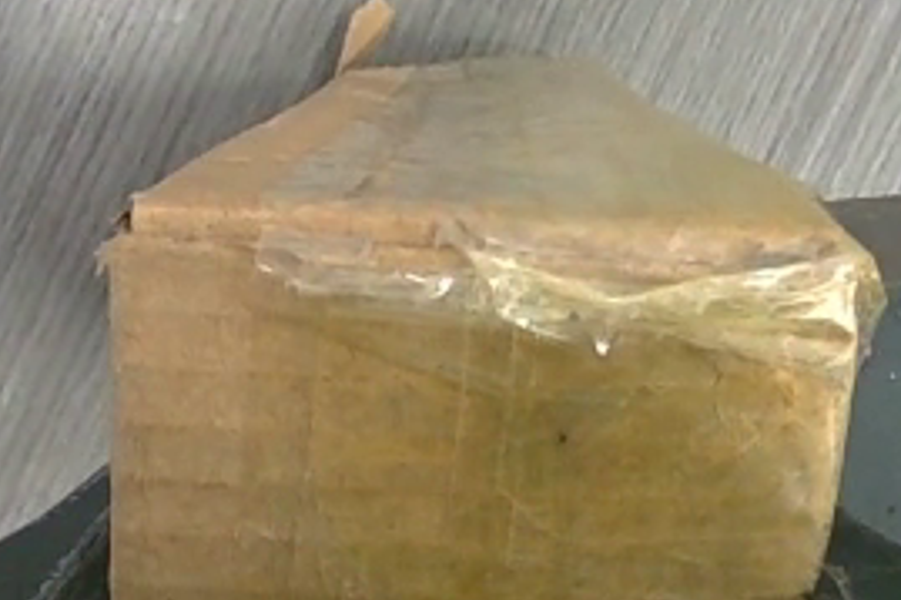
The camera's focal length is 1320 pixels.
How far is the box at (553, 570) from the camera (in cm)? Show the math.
Real size ≈ 4.9 cm
Opposite edges: (114, 574), (818, 568)
Apparent size = √((818 - 114)² + (574 - 568)²) = 704 px
Depth = focal length · real size / apparent size = 1320 · 4.9 / 704 = 9.2 cm
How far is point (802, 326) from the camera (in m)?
0.09
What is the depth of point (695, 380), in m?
0.09
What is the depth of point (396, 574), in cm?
9.0
